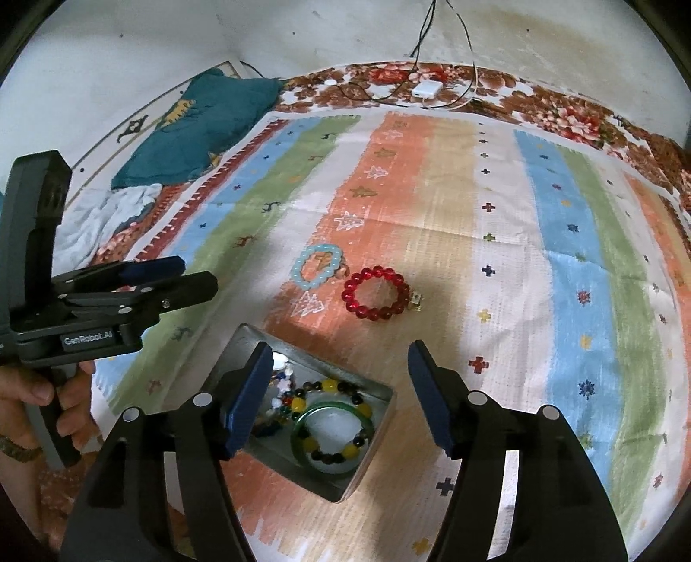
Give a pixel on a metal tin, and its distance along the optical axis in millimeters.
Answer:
(332,484), 181 millimeters

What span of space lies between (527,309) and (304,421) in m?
0.258

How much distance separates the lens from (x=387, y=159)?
0.449 meters

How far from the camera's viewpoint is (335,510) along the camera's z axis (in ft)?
0.542

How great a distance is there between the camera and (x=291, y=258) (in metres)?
0.343

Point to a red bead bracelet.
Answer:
(376, 298)

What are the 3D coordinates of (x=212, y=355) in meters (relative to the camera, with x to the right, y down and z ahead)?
(-0.152, 0.083, 0.272)

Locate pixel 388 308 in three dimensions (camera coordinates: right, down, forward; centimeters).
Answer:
(4.6, 2.6, 27.5)

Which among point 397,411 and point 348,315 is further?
point 348,315

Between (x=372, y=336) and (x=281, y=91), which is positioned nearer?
(x=372, y=336)

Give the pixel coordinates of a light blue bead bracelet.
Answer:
[318,270]

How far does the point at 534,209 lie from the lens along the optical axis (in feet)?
1.042

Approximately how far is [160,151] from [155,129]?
0.197 metres

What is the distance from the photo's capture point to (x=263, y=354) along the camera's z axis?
0.105m

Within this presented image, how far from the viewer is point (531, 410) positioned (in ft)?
0.580

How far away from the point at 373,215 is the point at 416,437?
28.4cm

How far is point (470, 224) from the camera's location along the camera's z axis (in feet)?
1.064

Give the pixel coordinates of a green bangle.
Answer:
[301,422]

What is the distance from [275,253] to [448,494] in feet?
1.121

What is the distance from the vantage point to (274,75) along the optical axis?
2.957 ft
